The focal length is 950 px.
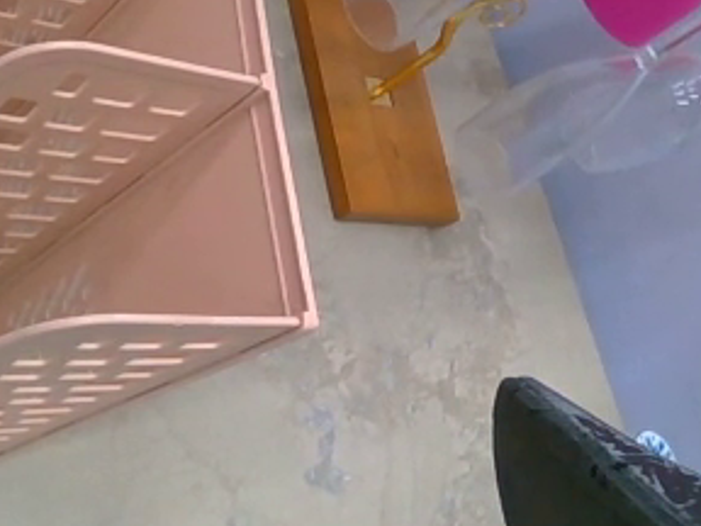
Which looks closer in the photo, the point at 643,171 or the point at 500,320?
the point at 500,320

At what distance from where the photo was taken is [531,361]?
0.809 meters

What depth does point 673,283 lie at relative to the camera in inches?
33.73

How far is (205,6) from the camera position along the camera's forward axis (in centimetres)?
33.5

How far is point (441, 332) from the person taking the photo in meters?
0.746

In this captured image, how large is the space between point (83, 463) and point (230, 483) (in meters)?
0.098

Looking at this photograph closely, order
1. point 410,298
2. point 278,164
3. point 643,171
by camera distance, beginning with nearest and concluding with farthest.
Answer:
1. point 278,164
2. point 410,298
3. point 643,171

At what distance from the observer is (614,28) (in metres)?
0.657

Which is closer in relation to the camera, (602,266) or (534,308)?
(534,308)

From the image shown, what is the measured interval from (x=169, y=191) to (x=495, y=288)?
0.501 m

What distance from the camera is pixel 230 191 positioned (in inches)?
12.43

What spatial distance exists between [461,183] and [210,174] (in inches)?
20.47

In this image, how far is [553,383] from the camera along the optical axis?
819mm

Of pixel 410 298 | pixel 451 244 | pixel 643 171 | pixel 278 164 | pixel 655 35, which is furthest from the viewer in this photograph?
pixel 643 171

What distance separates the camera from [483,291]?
0.796 meters

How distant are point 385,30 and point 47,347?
513 millimetres

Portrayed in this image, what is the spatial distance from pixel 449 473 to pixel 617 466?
60.9 cm

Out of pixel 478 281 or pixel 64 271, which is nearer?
pixel 64 271

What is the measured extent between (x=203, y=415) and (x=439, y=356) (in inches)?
8.86

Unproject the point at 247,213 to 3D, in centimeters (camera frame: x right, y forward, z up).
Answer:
(-3.4, 30.8, 1.6)

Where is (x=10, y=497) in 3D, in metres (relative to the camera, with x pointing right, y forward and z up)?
(-0.176, 0.481, -0.122)

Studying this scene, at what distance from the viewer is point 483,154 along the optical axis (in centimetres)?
85.9

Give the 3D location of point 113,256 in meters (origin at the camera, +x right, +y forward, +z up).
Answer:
(-0.094, 0.370, 0.002)
